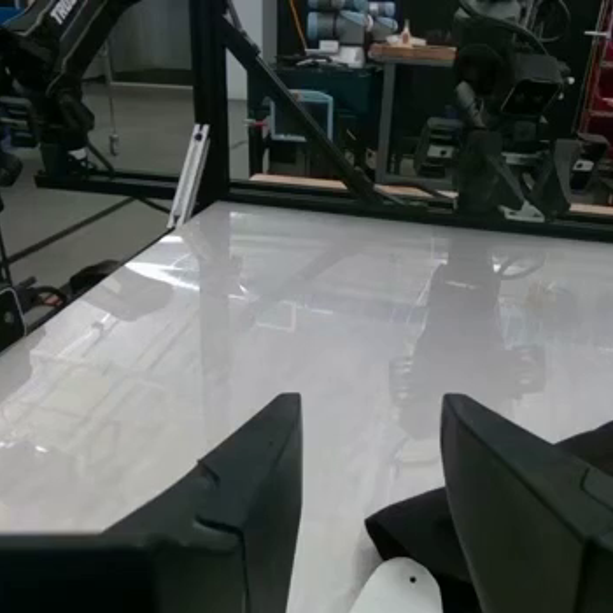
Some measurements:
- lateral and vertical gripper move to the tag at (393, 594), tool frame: right 2.2 centimetres, then down 14.3 centimetres
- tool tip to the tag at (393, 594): 17.1 centimetres
